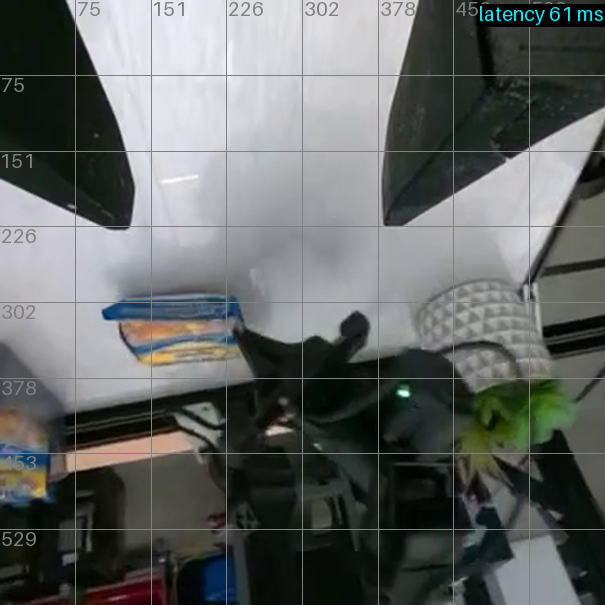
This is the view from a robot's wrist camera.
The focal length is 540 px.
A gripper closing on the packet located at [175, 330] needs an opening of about 11.1 centimetres.
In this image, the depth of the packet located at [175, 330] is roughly 50.7 centimetres.
